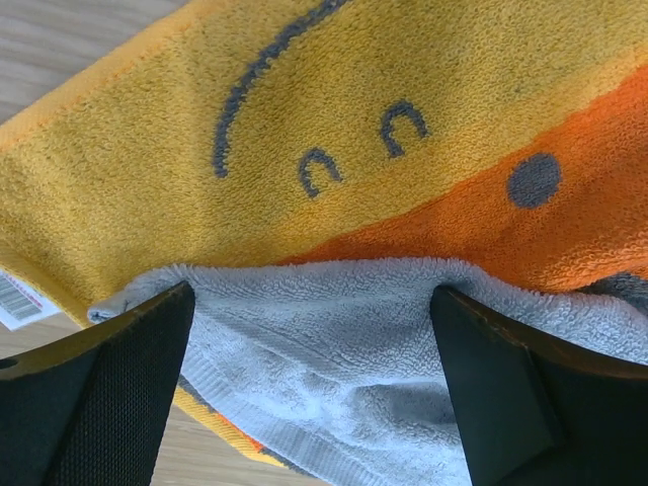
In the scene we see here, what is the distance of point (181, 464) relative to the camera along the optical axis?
232 mm

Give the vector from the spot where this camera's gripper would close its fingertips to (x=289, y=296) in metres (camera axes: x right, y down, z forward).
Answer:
(-0.009, 0.000, -0.009)

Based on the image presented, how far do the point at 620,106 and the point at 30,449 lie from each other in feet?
0.518

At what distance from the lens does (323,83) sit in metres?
0.111

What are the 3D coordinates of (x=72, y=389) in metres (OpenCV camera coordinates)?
(-0.048, 0.027, 0.075)

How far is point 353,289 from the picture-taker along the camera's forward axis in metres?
0.136

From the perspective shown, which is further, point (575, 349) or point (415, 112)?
point (415, 112)

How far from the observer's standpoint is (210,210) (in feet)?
0.437

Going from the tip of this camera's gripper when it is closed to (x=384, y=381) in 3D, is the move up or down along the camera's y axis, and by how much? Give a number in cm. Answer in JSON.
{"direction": "down", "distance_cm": 3.4}

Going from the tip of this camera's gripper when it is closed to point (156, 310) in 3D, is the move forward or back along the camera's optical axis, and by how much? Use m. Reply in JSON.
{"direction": "back", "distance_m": 0.034}

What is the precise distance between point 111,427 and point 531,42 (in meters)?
0.140

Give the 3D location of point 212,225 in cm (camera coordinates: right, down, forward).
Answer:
(-3.9, -0.7, 13.7)

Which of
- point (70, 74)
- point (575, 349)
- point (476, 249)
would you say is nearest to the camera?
point (575, 349)

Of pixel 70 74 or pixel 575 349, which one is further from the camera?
pixel 70 74

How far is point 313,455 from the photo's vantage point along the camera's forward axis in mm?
190

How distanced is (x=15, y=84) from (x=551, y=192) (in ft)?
0.537

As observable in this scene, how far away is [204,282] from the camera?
14.2cm

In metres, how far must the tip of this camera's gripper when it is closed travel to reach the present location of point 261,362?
0.040

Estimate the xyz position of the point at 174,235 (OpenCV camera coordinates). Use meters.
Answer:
(-0.053, -0.003, 0.140)

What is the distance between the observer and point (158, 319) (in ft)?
0.379

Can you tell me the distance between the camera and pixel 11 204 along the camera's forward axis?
13.3 cm

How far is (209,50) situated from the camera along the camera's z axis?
0.106 m

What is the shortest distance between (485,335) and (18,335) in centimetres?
19.0

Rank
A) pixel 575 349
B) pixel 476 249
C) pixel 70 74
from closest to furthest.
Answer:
pixel 575 349 < pixel 70 74 < pixel 476 249

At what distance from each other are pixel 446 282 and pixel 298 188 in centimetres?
6.0

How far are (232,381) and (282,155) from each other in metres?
0.103

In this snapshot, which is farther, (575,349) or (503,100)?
(503,100)
